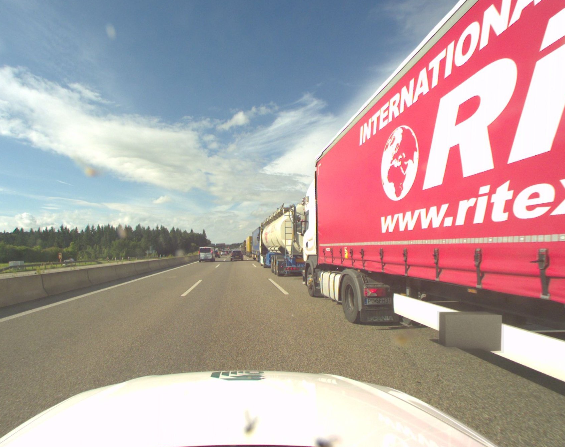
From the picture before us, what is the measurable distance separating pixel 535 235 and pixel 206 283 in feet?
43.3

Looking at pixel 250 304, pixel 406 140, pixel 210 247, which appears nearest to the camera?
pixel 406 140

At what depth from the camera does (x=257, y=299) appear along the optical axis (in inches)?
378

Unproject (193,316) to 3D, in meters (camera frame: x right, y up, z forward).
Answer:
(-2.08, -2.13, 7.22)

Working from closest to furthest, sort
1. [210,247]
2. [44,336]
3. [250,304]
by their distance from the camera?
[44,336] → [250,304] → [210,247]

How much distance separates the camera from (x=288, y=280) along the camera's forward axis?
15.8 m

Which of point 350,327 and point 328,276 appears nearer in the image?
point 350,327

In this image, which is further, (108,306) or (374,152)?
(108,306)

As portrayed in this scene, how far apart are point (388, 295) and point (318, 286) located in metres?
4.28

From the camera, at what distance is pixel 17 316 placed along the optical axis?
6.75 metres

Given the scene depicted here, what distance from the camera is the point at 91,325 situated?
605 cm

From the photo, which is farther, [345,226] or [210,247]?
[210,247]

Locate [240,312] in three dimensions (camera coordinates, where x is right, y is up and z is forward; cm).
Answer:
(-105, -214, 771)

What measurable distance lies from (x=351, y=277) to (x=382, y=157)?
2486mm

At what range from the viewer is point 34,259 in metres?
59.9

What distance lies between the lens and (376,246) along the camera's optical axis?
5566 mm

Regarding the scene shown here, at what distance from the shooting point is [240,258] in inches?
1696

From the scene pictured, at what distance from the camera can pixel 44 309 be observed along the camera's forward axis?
781cm

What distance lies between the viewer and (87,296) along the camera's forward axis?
10.2 metres

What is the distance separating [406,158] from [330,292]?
435cm

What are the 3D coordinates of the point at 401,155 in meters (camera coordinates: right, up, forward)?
(1.58, 0.89, 4.80)

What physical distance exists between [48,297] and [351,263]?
33.0ft

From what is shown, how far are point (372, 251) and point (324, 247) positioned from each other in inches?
111
